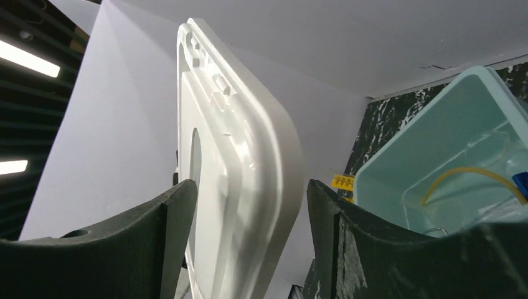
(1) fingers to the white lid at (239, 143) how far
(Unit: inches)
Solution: Roughly 1.2 inches.
